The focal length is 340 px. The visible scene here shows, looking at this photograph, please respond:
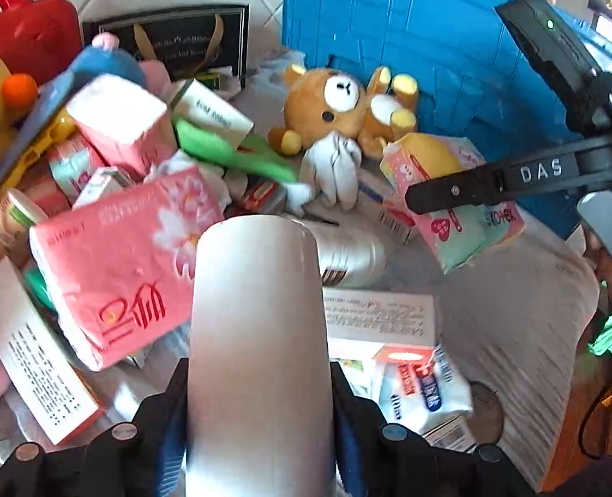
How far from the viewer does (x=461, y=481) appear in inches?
2.37

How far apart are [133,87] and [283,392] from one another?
26.1 cm

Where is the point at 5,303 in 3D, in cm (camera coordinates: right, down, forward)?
(-19.6, 3.1, 15.2)

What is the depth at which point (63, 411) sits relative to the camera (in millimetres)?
137

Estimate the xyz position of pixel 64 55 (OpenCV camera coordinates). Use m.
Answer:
(-0.286, -0.258, 0.287)

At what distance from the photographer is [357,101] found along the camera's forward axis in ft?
1.219

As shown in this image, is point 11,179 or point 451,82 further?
point 451,82

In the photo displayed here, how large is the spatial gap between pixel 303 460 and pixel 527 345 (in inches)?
11.50

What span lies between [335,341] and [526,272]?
0.291 metres

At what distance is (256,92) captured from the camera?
1.874 feet

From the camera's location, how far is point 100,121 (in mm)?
211

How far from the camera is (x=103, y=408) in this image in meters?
0.155

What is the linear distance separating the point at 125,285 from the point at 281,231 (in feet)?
0.313

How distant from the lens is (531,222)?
390 mm

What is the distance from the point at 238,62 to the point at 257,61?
6.21 inches

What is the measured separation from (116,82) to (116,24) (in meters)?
0.268

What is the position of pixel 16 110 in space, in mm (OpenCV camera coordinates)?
(-273, -150, 217)

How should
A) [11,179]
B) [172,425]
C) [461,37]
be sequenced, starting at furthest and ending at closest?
[461,37] > [11,179] > [172,425]

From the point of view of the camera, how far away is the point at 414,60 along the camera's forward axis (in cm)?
37.1

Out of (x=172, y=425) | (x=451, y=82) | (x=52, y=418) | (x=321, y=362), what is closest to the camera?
(x=172, y=425)

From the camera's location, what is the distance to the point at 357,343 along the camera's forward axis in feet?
0.630

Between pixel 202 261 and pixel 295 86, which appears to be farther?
pixel 295 86

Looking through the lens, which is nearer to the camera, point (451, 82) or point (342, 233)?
point (342, 233)
